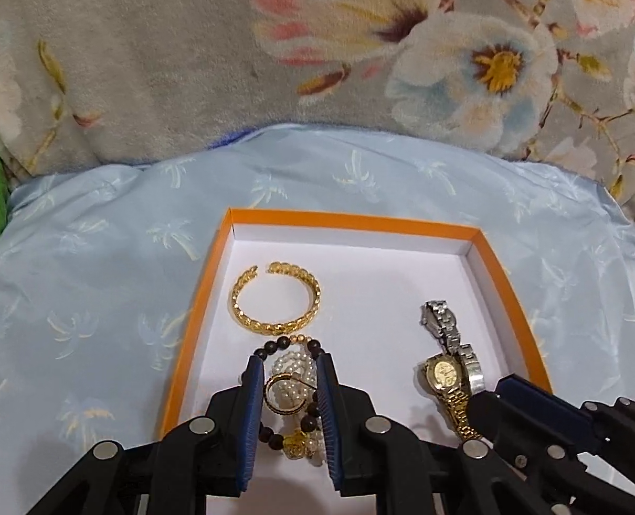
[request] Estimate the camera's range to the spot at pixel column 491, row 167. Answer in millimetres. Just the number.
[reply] 323
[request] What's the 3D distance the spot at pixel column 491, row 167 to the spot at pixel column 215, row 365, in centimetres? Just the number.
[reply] 34
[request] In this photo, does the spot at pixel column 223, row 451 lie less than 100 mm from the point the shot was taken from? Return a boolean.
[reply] True
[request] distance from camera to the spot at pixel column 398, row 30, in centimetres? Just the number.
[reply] 25
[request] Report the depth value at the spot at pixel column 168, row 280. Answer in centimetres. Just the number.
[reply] 21
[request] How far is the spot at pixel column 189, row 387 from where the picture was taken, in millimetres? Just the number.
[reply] 148
